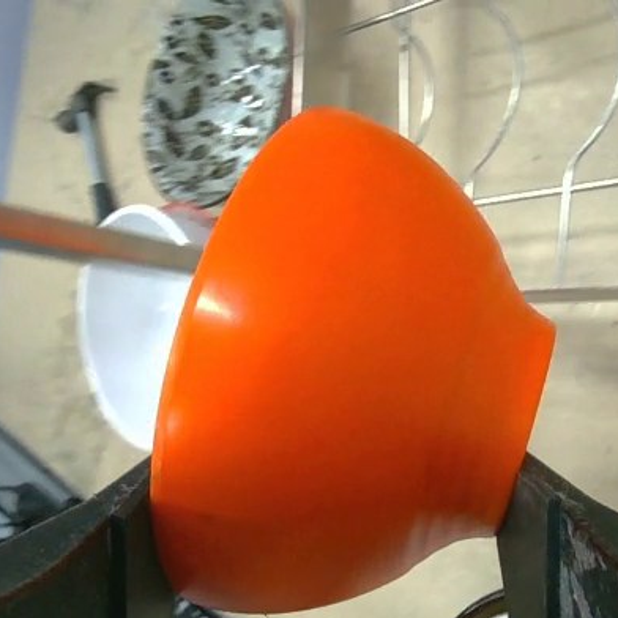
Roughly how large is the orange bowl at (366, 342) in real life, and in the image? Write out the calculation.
Real size ~ 8.6 cm
Opposite edges: (284, 611), (422, 154)
Size in the image = sqrt((422 - 284)**2 + (611 - 154)**2) = 477 px
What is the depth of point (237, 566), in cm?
11.4
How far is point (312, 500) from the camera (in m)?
0.110
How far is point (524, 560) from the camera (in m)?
0.118
